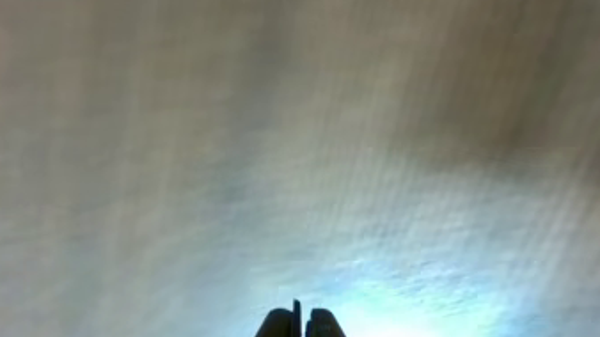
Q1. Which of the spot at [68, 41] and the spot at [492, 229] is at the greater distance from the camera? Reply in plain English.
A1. The spot at [68, 41] is the farther one.

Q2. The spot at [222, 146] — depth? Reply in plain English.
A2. It's 0.141 m away.

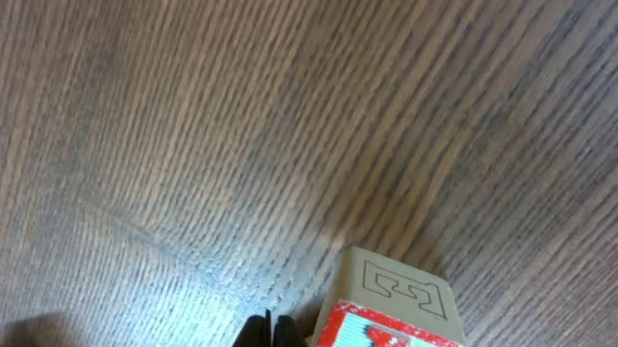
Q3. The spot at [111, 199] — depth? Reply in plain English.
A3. It's 0.129 m away.

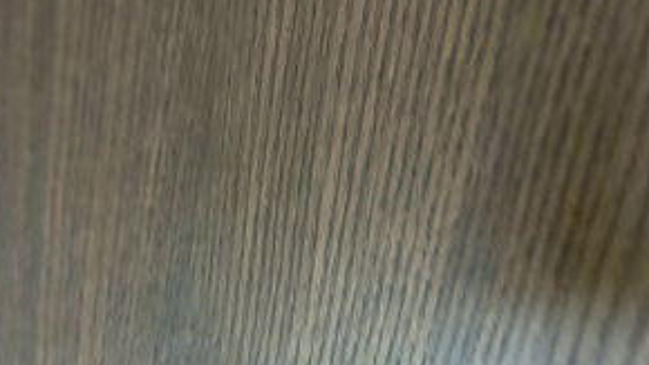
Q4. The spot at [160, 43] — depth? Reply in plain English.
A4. It's 0.142 m away.

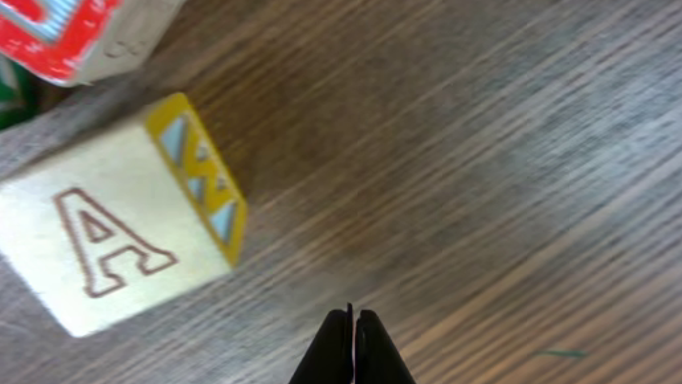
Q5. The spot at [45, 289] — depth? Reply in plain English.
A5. It's 0.072 m away.

